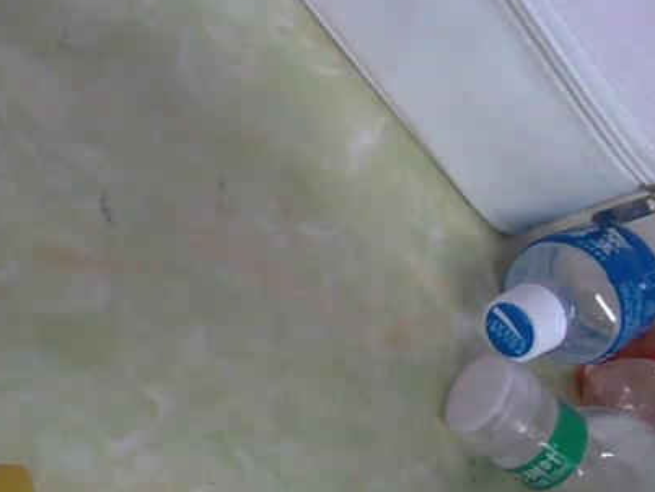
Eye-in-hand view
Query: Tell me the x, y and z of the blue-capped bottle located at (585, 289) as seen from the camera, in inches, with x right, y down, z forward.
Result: (4.2, 0.5, 11.1)
